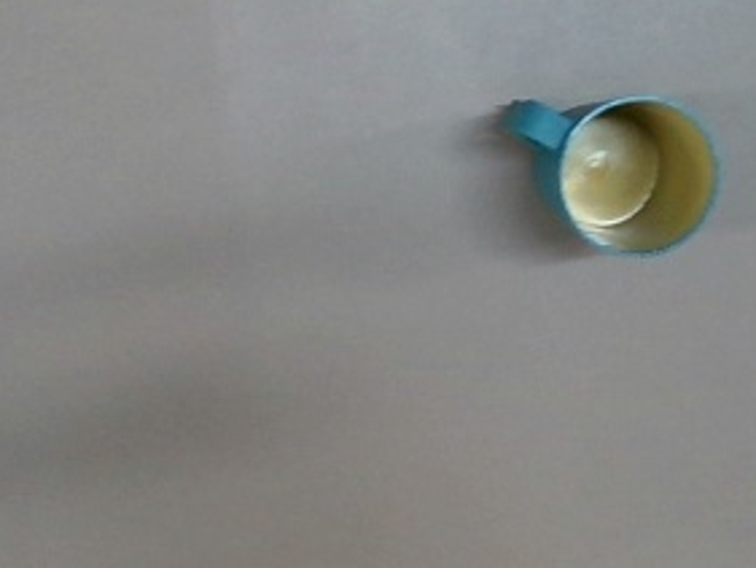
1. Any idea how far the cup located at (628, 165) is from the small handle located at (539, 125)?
Approx. 7.2 centimeters
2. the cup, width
Approx. 9.7 centimeters
